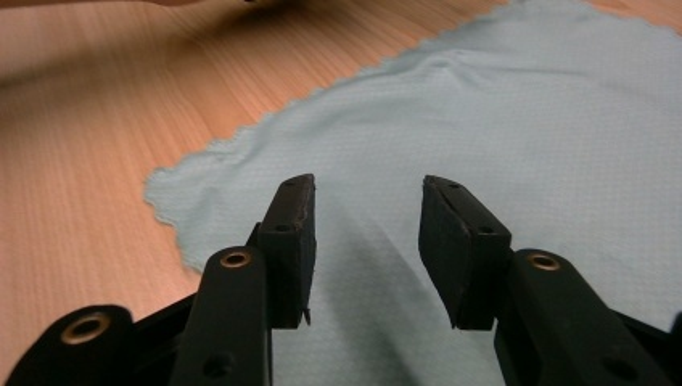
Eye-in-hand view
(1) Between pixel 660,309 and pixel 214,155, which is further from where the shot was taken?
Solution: pixel 214,155
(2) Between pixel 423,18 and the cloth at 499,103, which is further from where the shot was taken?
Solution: pixel 423,18
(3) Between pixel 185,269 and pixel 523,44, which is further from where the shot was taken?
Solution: pixel 523,44
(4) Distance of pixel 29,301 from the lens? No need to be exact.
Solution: 13 cm
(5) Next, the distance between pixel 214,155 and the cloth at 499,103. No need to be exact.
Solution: 13 cm
